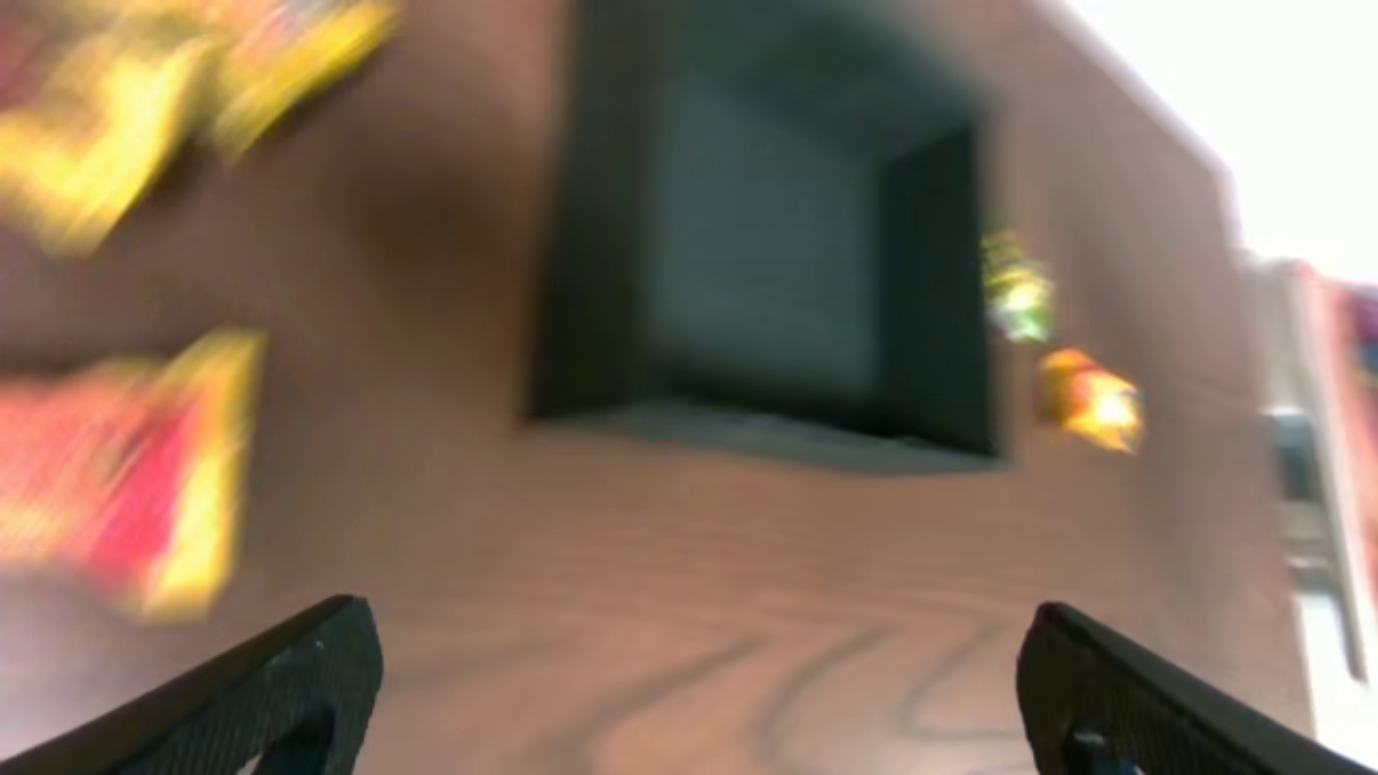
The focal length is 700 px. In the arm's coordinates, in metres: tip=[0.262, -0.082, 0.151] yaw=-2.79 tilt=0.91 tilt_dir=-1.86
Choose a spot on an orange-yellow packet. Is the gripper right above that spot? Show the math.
Orange-yellow packet: at (121, 433)
Where the gripper would land: (377, 585)
Error right in the picture ≈ -0.069 m
Error up in the picture ≈ 0.036 m
Picture right, in the arm's axes = (cos(yaw), sin(yaw)) = (cos(-2.79), sin(-2.79)) = (-0.939, -0.344)
Picture up, in the arm's axes = (-sin(yaw), cos(yaw)) = (0.344, -0.939)
Move = error right × picture right + error up × picture up = -0.069 × (-0.939, -0.344) + 0.036 × (0.344, -0.939) = (0.077, -0.010) m
Target = tip + move = (0.262, -0.082) + (0.077, -0.010) = (0.339, -0.092) m
Distance to move = √(0.077² + (-0.010)²) = 0.078 m
Lined up (within 0.02 m)? 0.078 ≥ 0.02, so no
